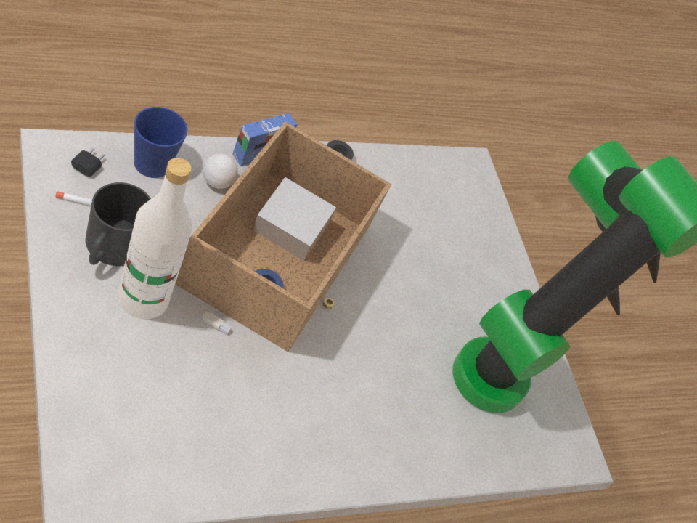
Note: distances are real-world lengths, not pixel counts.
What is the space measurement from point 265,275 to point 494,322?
1.184 feet

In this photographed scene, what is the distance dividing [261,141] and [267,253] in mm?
200

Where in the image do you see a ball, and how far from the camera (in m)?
(220,171), 1.654 m

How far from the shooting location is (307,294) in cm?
162.3

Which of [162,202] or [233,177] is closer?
[162,202]

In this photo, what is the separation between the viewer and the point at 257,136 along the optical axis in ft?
5.55

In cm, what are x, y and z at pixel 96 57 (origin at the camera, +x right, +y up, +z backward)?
(-75.4, 61.0, -308.7)

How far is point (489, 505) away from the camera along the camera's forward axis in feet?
8.53

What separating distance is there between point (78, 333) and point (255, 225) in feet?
1.11

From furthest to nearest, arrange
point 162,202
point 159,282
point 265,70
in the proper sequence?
point 265,70, point 159,282, point 162,202

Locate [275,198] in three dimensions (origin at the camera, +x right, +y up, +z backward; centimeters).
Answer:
(-11.7, 10.0, -164.8)

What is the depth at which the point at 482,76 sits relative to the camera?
11.803 feet

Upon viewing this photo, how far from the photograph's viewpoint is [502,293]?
175.4 cm

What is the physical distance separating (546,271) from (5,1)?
6.002ft

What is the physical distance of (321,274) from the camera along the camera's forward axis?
165.5cm

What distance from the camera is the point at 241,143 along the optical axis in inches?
67.48

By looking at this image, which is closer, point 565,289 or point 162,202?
point 162,202

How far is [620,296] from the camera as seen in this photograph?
10.422 ft
